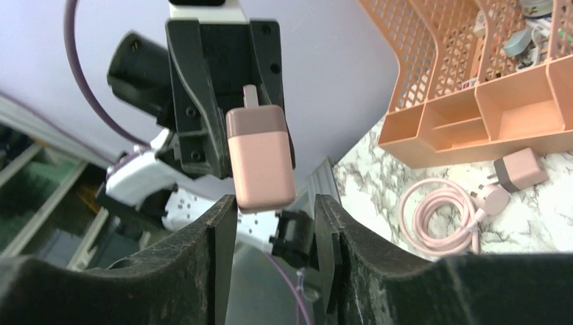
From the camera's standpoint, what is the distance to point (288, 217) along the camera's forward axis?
0.561m

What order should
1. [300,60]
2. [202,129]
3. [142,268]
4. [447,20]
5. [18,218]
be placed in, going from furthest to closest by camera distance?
[18,218] → [300,60] → [447,20] → [202,129] → [142,268]

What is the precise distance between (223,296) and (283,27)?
2.020 ft

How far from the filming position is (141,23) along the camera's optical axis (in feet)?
2.023

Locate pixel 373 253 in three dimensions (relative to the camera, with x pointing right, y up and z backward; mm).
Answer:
(21, -22, -78)

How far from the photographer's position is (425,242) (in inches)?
17.56

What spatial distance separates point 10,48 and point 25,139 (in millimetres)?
2463

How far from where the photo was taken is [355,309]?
0.066 metres

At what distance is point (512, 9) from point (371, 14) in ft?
0.698

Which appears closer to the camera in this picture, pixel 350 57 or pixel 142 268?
pixel 142 268

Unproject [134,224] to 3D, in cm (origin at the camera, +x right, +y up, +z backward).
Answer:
(-25.7, -10.4, -54.2)

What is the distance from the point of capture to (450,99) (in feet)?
1.475

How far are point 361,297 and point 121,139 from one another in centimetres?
82.5

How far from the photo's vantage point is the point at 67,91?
2.295 ft

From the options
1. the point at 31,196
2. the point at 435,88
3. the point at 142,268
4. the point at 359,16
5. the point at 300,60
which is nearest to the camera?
the point at 142,268

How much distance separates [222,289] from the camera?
110 millimetres

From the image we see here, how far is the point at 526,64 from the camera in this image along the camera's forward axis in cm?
44.6

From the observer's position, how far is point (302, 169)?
2.784 feet

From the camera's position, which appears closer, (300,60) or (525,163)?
(525,163)

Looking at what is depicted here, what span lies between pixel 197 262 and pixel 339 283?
0.037 m

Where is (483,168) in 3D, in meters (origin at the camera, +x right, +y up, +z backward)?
(0.281, -0.008, -0.448)

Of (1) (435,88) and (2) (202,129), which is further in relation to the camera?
(1) (435,88)

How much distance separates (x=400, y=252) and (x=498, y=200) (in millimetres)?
391
